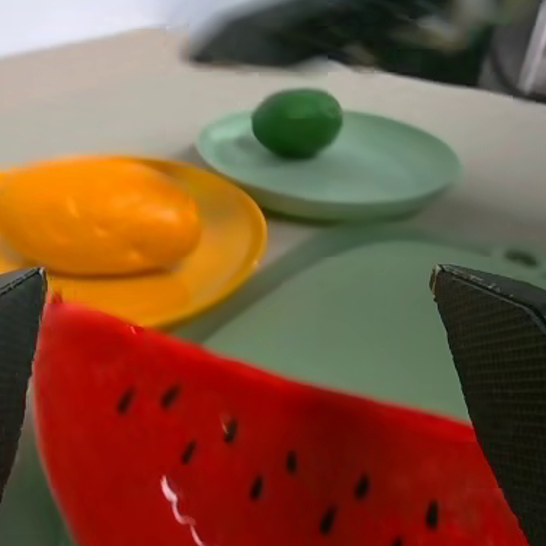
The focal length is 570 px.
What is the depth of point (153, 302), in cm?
27.8
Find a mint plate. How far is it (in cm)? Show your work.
Location: (376, 179)
Edges: (208, 166), (457, 156)
Apparent size = sqrt((457 - 208)**2 + (166 - 156)**2) = 249 px
Actual size ~ 18.3 cm
Depth = focal length * actual size / apparent size = 570 * 18.3 / 249 = 41.9 cm
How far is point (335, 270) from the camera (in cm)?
31.6
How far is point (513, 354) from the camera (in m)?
0.078
